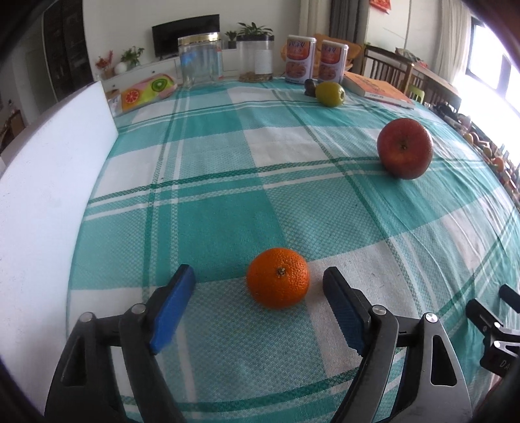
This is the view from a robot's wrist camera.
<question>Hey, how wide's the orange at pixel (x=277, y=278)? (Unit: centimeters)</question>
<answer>3 cm.</answer>
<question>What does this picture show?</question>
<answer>A dark robot gripper is held over a table with a green and white plaid cloth, with a small orange fruit between its fingers, a red apple farther back, and jars and cans at the far end.</answer>
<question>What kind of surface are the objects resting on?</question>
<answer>They are on a table covered with a green and white plaid cloth.</answer>
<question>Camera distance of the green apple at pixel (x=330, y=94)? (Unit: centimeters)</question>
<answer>27 cm.</answer>
